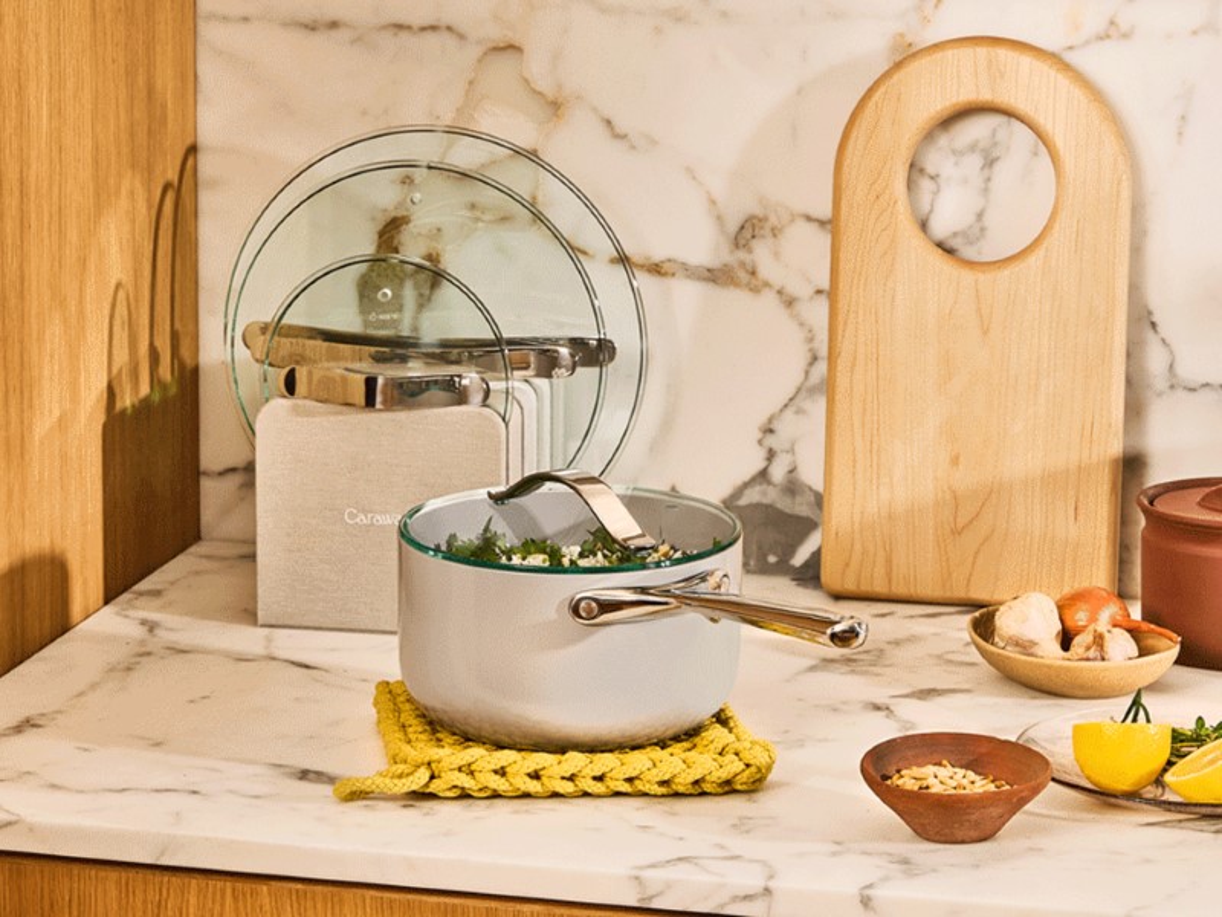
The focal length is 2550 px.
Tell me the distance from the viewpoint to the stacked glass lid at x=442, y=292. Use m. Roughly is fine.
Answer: 1.73 metres
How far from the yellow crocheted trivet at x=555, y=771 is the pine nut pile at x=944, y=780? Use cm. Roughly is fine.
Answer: 22 centimetres
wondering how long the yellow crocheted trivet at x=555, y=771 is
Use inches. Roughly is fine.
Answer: 10 inches
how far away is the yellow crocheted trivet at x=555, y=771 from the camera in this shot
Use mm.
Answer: 1456 millimetres
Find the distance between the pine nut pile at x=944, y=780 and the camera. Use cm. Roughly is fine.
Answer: 143 centimetres
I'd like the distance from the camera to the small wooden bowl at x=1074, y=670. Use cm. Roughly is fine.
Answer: 160 centimetres
